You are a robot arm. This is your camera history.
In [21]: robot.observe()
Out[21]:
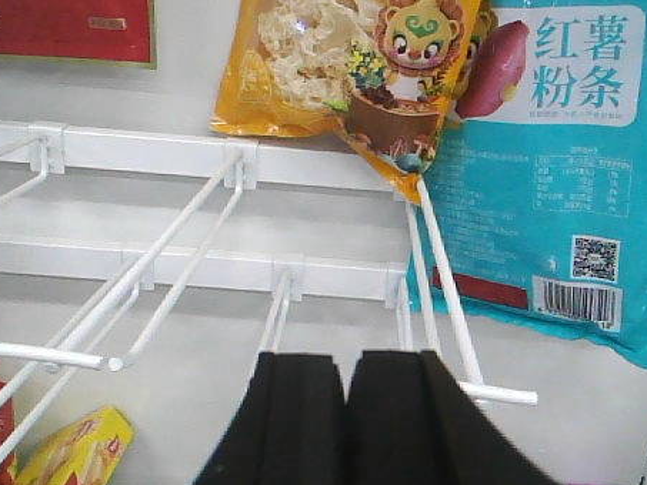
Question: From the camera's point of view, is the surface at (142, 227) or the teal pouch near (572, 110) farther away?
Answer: The surface at (142, 227)

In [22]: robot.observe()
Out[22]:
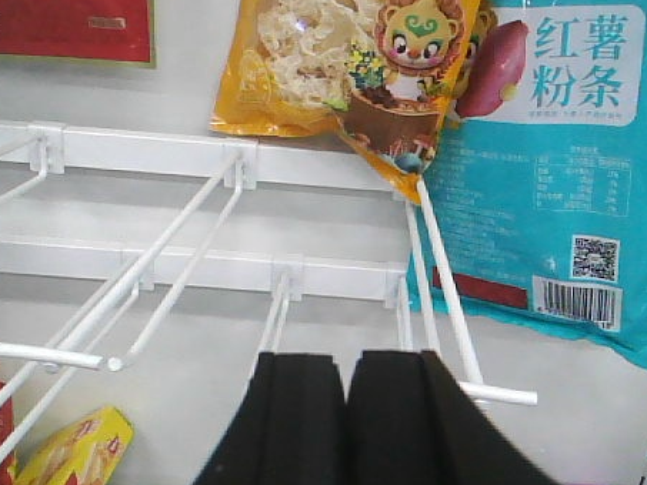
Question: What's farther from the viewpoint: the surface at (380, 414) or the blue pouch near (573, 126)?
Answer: The blue pouch near (573, 126)

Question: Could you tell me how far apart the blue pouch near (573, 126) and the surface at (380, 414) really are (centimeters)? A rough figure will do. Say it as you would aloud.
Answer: Thirty-eight centimetres

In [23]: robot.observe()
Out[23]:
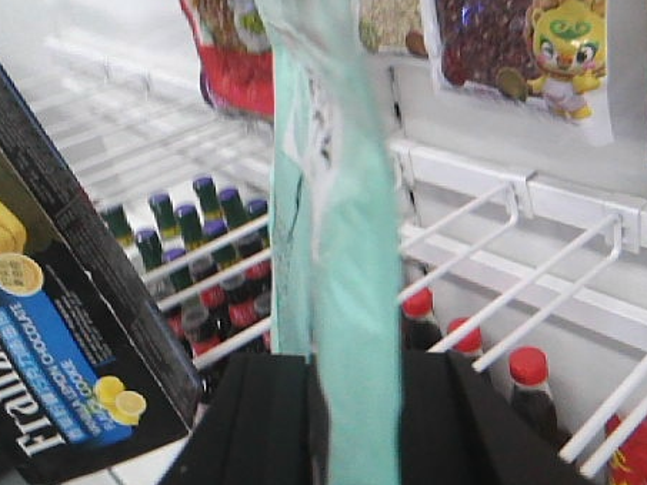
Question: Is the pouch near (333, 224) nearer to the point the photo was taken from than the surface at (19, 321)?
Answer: Yes

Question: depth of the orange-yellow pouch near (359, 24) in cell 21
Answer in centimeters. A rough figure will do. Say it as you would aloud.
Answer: Forty-five centimetres

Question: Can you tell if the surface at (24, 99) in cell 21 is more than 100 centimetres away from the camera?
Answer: No

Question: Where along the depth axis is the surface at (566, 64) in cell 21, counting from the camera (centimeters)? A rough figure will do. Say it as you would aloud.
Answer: Forty-two centimetres

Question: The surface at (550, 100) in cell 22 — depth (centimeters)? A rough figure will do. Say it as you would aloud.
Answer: Forty-three centimetres

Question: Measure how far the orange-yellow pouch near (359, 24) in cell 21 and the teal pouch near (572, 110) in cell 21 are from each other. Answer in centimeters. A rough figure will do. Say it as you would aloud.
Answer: Fourteen centimetres

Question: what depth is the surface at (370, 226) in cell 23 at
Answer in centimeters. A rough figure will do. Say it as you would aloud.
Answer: Nine centimetres

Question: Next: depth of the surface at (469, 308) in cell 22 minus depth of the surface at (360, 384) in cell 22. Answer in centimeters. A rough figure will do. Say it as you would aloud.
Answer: Forty-one centimetres

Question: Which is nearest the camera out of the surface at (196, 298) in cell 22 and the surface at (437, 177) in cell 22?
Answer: The surface at (437, 177) in cell 22

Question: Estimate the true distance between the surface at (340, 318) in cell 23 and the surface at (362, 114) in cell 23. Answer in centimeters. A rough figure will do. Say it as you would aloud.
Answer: Three centimetres

